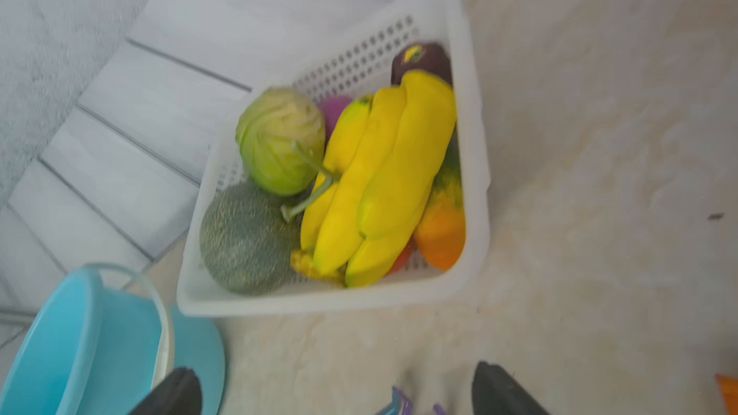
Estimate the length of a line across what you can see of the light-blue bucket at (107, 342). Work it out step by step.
Real size ≈ 24.0 cm
Edge pixels: (12, 365), (225, 365)
Apparent size = 225 - 12 = 213 px
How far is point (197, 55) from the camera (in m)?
0.471
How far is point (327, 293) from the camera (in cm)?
26.3
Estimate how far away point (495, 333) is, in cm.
27.3
